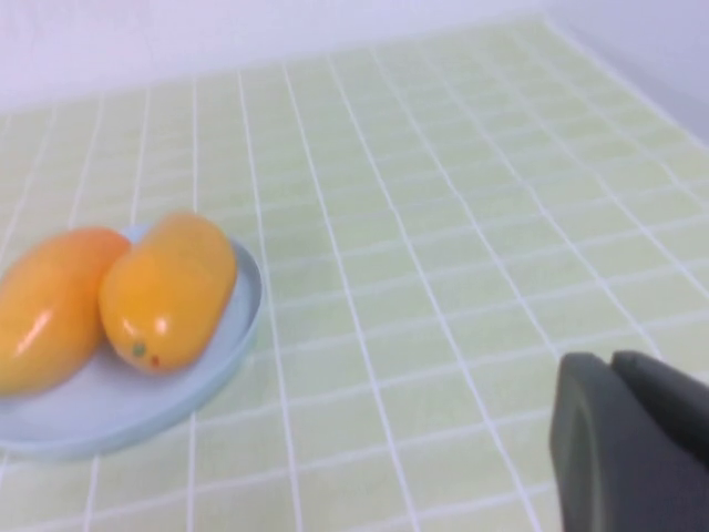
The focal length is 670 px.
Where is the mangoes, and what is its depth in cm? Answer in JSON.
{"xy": [170, 290], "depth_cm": 36.4}
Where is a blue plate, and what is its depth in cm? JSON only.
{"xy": [227, 339], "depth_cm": 40.5}
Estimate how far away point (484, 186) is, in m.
0.513
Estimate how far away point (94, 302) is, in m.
0.389
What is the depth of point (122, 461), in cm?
34.6
